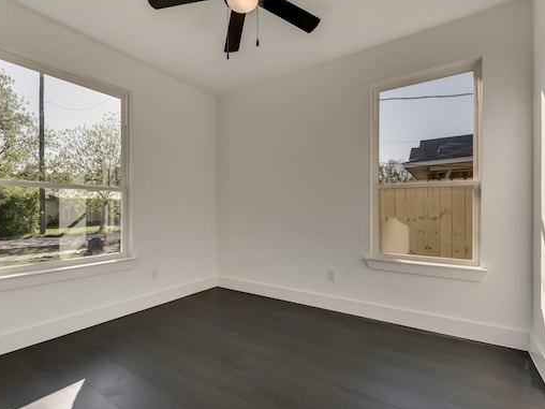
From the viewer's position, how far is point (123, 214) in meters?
2.97

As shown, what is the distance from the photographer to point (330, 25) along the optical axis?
259 centimetres

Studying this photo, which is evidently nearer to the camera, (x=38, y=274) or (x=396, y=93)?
(x=38, y=274)

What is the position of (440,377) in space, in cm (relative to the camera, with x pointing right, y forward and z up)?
(104, 200, -109)

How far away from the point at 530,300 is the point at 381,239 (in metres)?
1.12

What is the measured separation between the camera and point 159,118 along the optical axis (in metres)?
3.27

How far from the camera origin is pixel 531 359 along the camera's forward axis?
2.27 meters

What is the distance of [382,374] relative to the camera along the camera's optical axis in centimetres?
201

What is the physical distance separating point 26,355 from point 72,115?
1.97 meters

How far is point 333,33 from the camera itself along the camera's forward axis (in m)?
2.71

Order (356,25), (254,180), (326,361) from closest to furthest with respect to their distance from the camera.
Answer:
(326,361)
(356,25)
(254,180)

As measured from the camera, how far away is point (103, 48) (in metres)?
2.72

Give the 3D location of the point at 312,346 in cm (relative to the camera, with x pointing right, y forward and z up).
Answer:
(30, 238, -110)

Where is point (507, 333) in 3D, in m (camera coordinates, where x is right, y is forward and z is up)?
(1.77, 2.46, -0.98)

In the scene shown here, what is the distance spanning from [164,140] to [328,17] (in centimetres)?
203

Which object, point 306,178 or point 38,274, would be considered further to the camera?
point 306,178

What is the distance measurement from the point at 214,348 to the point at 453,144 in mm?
2598

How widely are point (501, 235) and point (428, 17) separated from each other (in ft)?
5.99

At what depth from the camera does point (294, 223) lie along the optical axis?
3.46 meters

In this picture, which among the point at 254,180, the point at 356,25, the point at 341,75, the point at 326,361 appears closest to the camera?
the point at 326,361

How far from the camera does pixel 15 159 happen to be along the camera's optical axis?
85.8 inches

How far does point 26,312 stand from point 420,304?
3.25 metres
